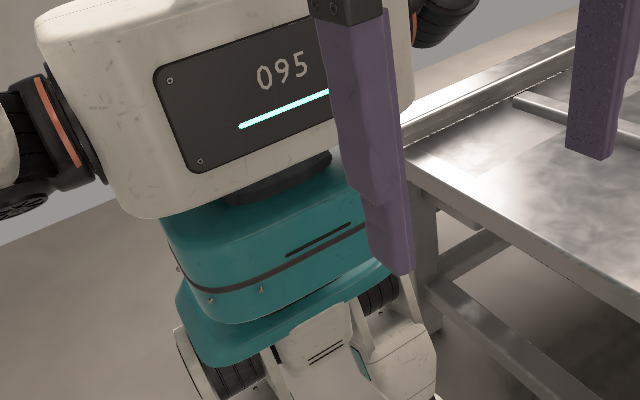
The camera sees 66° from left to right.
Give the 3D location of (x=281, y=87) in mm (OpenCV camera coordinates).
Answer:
(-33, -96, 419)

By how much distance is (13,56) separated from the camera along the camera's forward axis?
3.120 meters

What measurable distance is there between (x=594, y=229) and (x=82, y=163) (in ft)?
2.796

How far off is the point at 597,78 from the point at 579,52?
1.6 cm

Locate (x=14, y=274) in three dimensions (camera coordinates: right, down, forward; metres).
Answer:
(-1.475, 0.360, 2.364)

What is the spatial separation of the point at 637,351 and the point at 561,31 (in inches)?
112.63

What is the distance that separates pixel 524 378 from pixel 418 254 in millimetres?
411

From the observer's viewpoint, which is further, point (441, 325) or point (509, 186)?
point (441, 325)

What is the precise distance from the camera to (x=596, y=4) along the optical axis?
0.772 feet

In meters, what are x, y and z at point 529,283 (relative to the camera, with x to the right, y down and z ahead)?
(0.736, 0.293, 1.721)

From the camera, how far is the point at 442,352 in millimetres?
1558

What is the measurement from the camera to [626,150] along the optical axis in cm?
107.0

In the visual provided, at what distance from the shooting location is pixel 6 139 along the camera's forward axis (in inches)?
13.80

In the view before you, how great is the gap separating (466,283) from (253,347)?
50.39 inches

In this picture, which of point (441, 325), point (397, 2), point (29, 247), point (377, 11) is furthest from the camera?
point (29, 247)

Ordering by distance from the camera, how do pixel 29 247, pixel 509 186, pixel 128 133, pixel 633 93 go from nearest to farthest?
pixel 128 133 < pixel 509 186 < pixel 633 93 < pixel 29 247

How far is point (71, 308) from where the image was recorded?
2.078m

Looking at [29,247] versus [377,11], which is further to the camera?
[29,247]

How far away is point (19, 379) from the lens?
180.4 centimetres

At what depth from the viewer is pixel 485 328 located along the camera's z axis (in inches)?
51.72

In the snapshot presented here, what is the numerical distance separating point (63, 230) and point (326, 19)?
9.233ft

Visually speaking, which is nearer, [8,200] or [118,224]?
[8,200]

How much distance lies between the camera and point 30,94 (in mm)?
412
